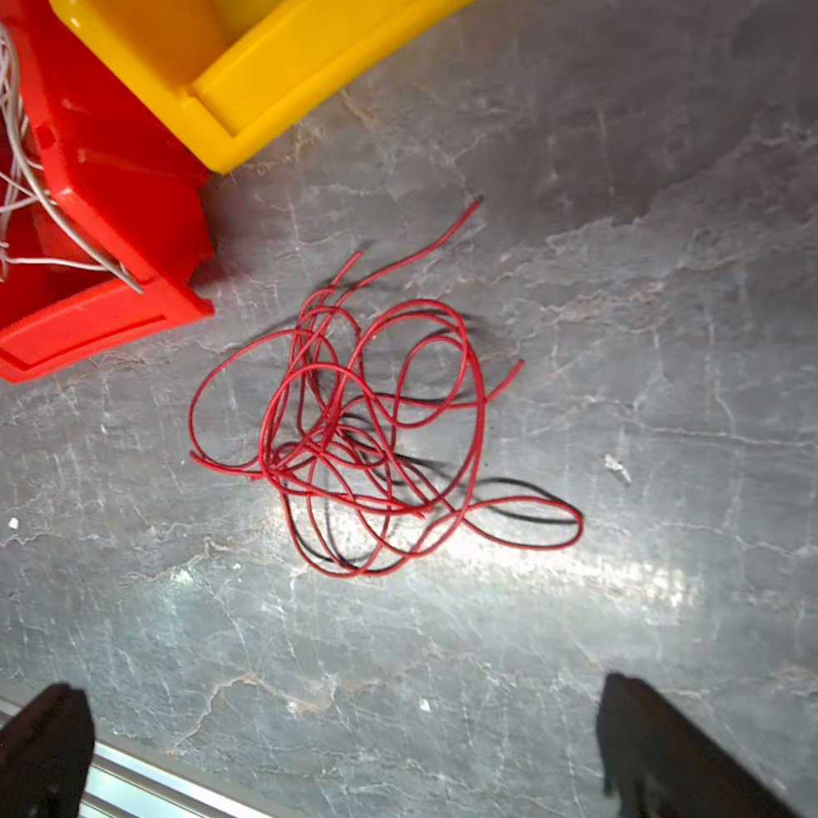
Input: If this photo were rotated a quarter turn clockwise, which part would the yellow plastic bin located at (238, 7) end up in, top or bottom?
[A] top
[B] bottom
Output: A
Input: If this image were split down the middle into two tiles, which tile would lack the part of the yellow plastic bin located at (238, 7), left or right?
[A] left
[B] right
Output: B
